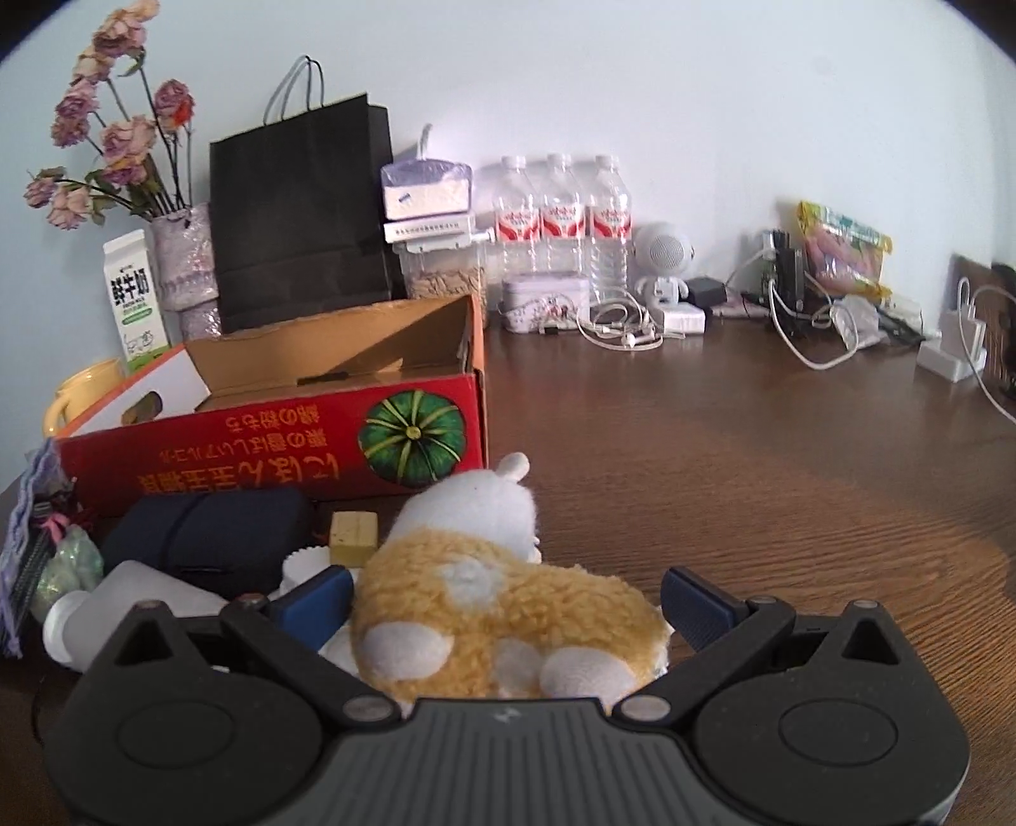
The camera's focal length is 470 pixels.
real length of the white case at (538, 302)?
(A) 6.4 centimetres (B) 17.0 centimetres (C) 10.5 centimetres
=> (C) 10.5 centimetres
